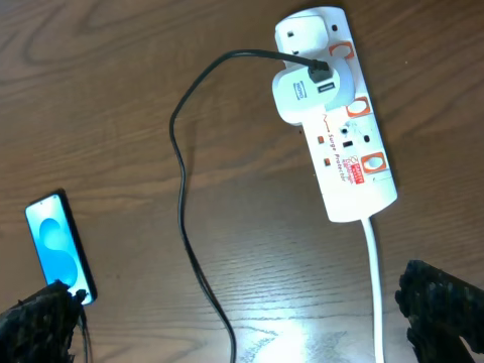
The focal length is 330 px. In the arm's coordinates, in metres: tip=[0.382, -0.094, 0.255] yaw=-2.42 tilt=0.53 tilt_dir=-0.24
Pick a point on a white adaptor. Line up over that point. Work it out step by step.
White adaptor: at (329, 106)
Going straight down, the gripper lands at: (305, 213)
Gap right in the image ≈ 0.025 m
Gap up in the image ≈ 0.099 m
Image right, in the arm's axes = (cos(yaw), sin(yaw)) = (cos(-2.42), sin(-2.42)) = (-0.751, -0.661)
Image up, in the arm's axes = (-sin(yaw), cos(yaw)) = (0.661, -0.751)
Move = gap right * image right + gap up * image up = 0.025 * (-0.751, -0.661) + 0.099 * (0.661, -0.751) = (0.047, -0.091) m
Goal = tip + move = (0.382, -0.094) + (0.047, -0.091) = (0.429, -0.185) m
Distance to move = sqrt(0.047^2 + (-0.091)^2) = 0.102 m
Lined up before moving (within 0.02 m)? 0.102 >= 0.02, so no
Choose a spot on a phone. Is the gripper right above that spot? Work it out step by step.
Phone: at (48, 215)
Going straight down, the gripper lands at: (305, 213)
Gap right in the image ≈ -0.348 m
Gap up in the image ≈ -0.017 m
Image right, in the arm's axes = (cos(yaw), sin(yaw)) = (cos(-2.42), sin(-2.42)) = (-0.751, -0.661)
Image up, in the arm's axes = (-sin(yaw), cos(yaw)) = (0.661, -0.751)
Move = gap right * image right + gap up * image up = -0.348 * (-0.751, -0.661) + (-0.017) * (0.661, -0.751) = (0.250, 0.243) m
Goal = tip + move = (0.382, -0.094) + (0.250, 0.243) = (0.632, 0.149) m
Distance to move = sqrt(0.250^2 + 0.243^2) = 0.349 m
Lined up (within 0.02 m)? 0.349 >= 0.02, so no
